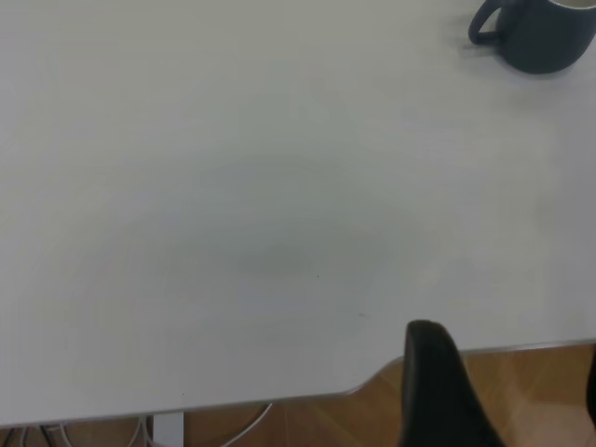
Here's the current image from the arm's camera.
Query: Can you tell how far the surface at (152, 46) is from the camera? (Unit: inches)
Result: ~22.7 inches
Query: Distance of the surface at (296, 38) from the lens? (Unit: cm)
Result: ~58.9 centimeters
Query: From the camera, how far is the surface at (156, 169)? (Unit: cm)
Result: ~51.9 centimeters
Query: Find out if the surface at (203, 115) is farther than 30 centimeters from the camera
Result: Yes
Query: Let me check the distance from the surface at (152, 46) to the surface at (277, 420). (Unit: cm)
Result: ~109.6 centimeters
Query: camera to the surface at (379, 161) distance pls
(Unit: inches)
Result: ~21.0 inches
